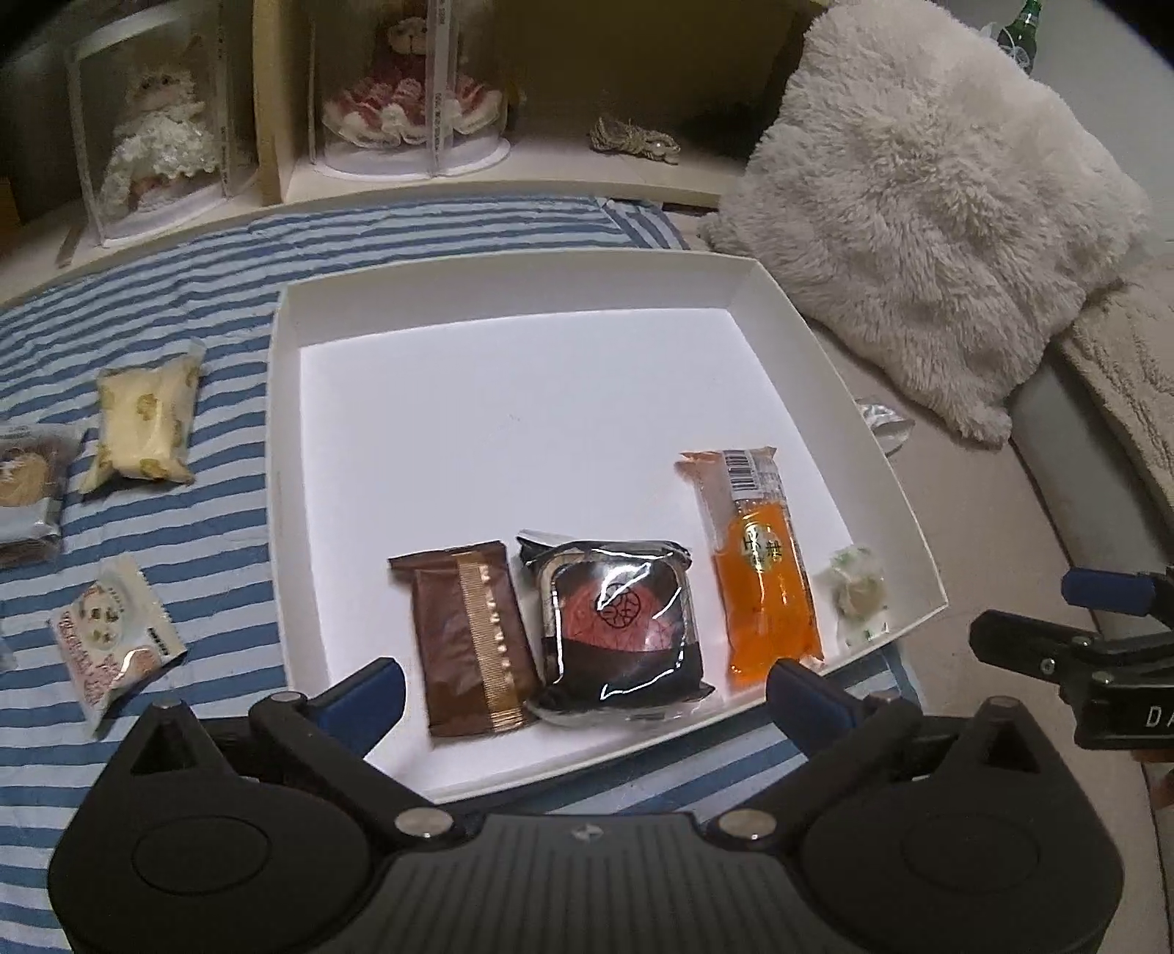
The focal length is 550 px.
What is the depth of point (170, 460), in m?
0.229
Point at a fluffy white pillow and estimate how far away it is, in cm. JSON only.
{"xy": [932, 199], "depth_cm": 30.7}
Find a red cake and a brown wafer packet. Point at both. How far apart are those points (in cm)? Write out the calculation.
Red cake: pixel (617, 624), depth ~ 23.3 cm
Brown wafer packet: pixel (470, 639), depth ~ 23.4 cm
Difference in the image plane ~ 6.5 cm
Depth difference = 23.4 - 23.3 = 0.1 cm
Straight-line distance = sqrt(difference in the image plane**2 + depth difference**2) = sqrt(6.5**2 + 0.1**2) = 6.5 cm
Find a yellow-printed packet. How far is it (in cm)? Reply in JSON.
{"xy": [147, 426], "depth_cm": 22.1}
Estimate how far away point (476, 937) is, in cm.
4.2
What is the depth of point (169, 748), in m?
0.071
